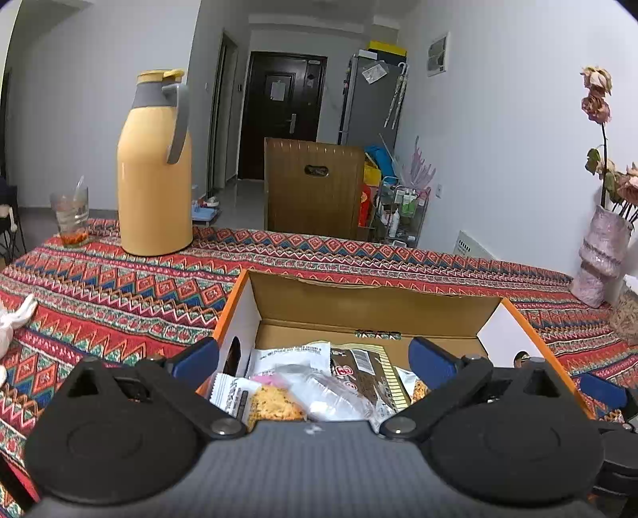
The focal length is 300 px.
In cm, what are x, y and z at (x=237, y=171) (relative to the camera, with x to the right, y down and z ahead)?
(-121.6, -149.9, 446.7)

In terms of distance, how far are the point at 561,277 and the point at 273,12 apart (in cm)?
465.3

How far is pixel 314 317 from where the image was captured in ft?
1.11

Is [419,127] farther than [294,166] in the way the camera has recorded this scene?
Yes

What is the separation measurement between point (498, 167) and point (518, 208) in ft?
0.88

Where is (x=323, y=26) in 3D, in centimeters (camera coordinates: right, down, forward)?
(12.7, -349.1, 330.1)

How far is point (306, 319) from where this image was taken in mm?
341

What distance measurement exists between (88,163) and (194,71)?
4.597ft

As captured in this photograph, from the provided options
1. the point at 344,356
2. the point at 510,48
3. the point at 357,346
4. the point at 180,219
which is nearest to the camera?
the point at 344,356

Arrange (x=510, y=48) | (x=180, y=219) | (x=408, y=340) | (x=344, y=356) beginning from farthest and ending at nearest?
(x=510, y=48)
(x=180, y=219)
(x=408, y=340)
(x=344, y=356)

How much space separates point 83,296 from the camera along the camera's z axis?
12.59 inches

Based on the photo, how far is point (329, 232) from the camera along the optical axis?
1.15 metres

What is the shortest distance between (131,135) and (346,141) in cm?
264.3

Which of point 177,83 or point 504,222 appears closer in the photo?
point 177,83

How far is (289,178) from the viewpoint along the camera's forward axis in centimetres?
104.1

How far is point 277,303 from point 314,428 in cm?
27.5

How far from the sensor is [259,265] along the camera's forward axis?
468 mm

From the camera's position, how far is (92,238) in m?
0.47

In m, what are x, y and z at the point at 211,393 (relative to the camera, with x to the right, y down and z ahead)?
(-0.067, 0.083, 0.175)

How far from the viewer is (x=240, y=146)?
4.34 m

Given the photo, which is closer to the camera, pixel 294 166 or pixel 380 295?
pixel 380 295

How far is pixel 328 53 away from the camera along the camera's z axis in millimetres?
3681

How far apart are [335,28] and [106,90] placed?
10.542ft
